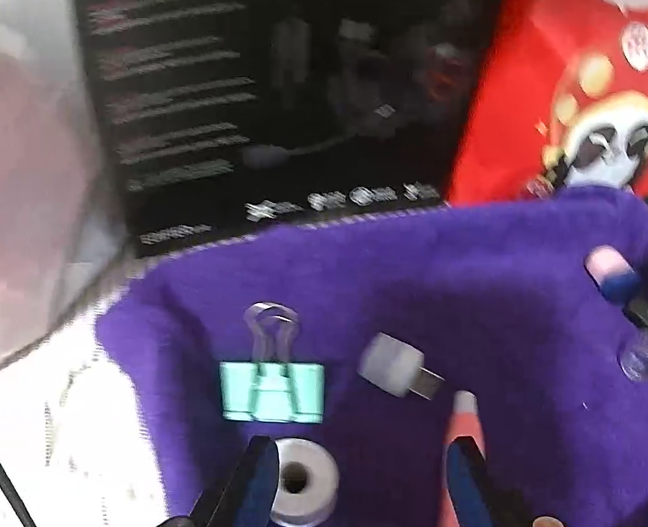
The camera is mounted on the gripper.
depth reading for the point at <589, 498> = 14.7 cm
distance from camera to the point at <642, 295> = 23.7 cm
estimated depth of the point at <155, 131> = 19.2 cm
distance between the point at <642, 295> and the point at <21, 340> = 39.8 cm
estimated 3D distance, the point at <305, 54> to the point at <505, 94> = 11.4 cm
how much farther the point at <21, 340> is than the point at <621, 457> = 2.9 cm
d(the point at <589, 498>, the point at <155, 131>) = 27.5 cm
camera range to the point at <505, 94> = 21.4 cm
